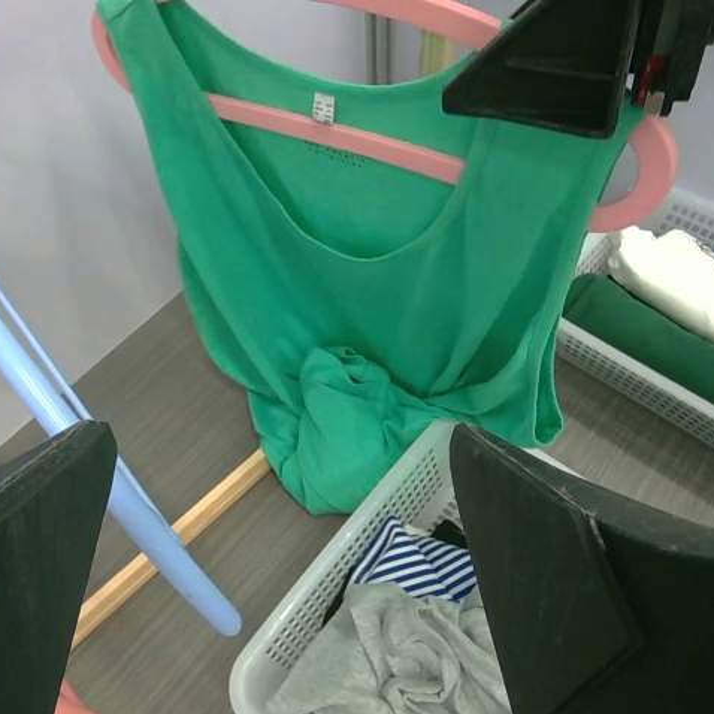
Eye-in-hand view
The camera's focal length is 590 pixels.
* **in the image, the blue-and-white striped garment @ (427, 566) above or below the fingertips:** below
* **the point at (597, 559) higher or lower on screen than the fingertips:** lower
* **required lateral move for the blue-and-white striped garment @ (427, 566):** right
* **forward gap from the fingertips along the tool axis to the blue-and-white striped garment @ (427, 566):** 10.9 cm
